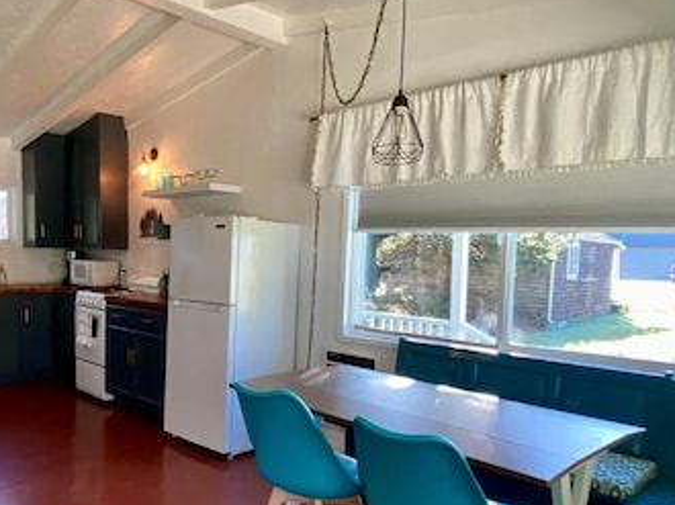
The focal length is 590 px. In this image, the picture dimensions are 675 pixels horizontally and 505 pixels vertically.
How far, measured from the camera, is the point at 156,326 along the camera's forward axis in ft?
14.0

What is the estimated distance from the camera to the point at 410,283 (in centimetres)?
380

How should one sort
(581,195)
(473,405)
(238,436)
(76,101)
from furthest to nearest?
(76,101)
(238,436)
(581,195)
(473,405)

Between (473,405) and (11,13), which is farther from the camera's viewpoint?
(11,13)

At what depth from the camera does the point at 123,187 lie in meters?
5.50

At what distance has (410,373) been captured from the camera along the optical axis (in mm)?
3428

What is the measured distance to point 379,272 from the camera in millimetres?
3955

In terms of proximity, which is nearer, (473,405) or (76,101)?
(473,405)

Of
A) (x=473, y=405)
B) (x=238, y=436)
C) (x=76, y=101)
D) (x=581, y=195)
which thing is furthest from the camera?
(x=76, y=101)

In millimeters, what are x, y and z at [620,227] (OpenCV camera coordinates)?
(1231, -93, 3004)

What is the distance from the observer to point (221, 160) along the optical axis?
4.71 metres

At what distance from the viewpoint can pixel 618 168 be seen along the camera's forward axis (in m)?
3.04

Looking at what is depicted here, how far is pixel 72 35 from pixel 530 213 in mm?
3130

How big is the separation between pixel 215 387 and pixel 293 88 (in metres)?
2.12

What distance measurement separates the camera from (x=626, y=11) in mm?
3028

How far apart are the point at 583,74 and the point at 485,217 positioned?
0.79 metres

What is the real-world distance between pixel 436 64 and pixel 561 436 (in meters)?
2.21

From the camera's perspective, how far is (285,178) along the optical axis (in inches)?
169

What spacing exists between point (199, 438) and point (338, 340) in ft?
3.76

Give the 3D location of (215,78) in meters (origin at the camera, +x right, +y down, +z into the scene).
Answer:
(-1.01, -1.38, 4.77)

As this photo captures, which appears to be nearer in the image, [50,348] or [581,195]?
[581,195]

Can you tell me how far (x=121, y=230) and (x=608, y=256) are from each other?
13.3 ft

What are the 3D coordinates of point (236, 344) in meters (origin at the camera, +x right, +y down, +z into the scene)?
(-0.67, 0.60, 3.73)
